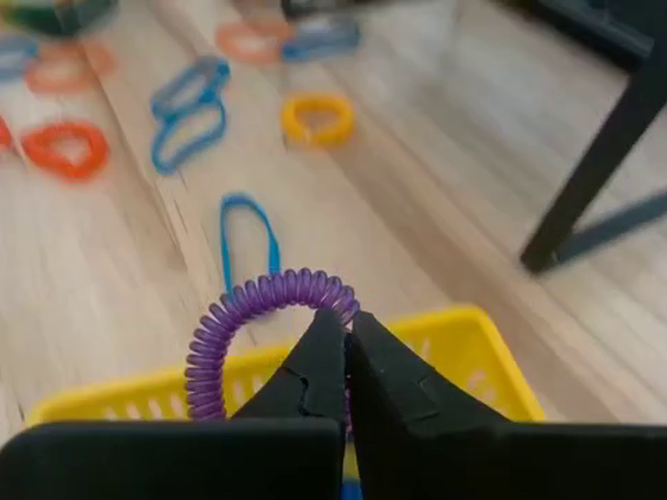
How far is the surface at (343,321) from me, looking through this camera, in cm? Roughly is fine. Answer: 10
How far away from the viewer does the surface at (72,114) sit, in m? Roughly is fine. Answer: 0.30
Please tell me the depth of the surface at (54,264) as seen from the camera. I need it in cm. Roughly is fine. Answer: 23
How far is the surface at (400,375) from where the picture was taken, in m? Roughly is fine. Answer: 0.07
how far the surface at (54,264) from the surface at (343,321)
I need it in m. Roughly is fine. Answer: 0.20
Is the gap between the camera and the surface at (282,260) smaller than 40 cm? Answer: yep
